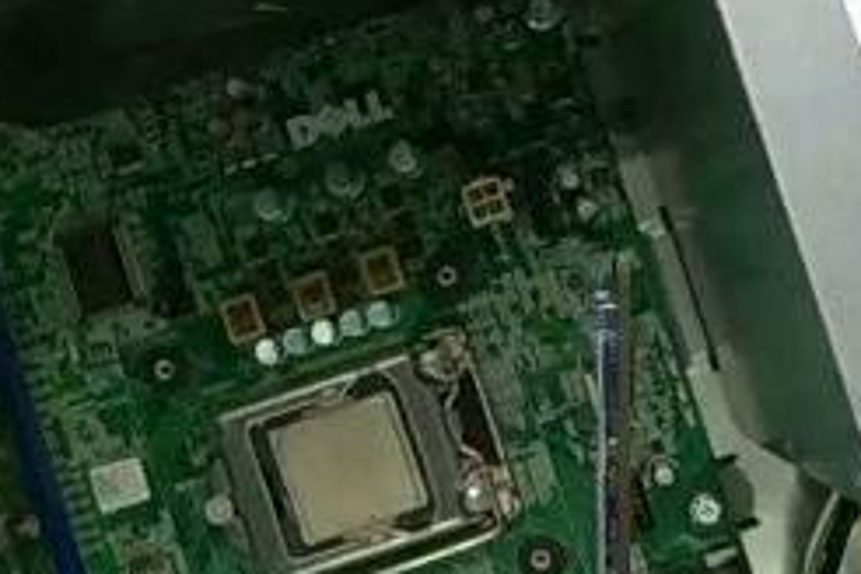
gripper aperture needed for the processor socket? (Unit: cm) Use a full sentence.
=> To grasp the processor socket, the gripper must open about 6.7 cm.
What's the range from the camera to the processor socket? (Unit: cm) Use a full sentence.
=> Along the camera's viewing axis, the processor socket is 34.5 cm out.
At what distance from the camera does the motherboard appear? (Unit: cm) Use a full sentence.
=> The distance from the camera to the motherboard comes out to 34.9 cm.
